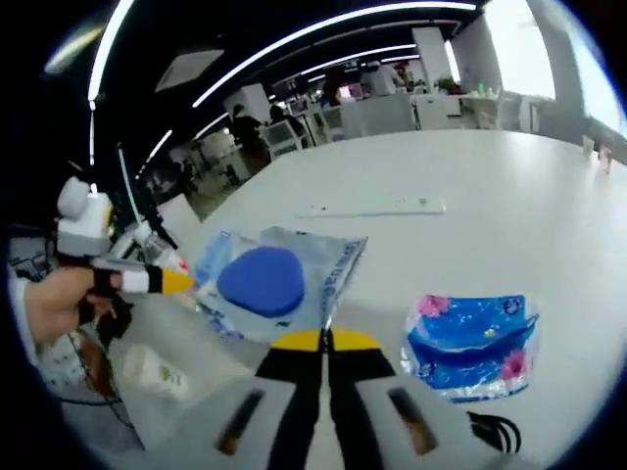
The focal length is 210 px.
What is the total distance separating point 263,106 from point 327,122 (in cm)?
381.6

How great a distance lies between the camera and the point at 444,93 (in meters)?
2.12

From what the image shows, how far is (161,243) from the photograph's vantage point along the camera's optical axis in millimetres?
256

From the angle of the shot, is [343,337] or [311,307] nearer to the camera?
[343,337]

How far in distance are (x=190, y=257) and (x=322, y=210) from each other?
0.39m

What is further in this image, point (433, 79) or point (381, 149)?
point (433, 79)

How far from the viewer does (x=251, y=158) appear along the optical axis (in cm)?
331.8

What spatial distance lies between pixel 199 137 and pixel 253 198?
5644 millimetres

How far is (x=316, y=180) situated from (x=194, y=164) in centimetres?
560.0

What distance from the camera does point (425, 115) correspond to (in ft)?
6.96

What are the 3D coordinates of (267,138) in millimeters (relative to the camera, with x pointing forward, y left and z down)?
(2622, 783, -1417)

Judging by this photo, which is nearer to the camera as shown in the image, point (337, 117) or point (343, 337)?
point (343, 337)

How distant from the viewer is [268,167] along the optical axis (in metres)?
0.94

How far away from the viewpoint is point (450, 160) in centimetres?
43.3

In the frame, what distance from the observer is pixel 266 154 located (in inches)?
129.13

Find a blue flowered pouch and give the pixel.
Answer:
(475, 343)

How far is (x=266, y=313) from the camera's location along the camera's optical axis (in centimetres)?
16.2

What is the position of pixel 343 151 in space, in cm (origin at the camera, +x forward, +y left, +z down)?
(74.2, -8.0, -33.3)
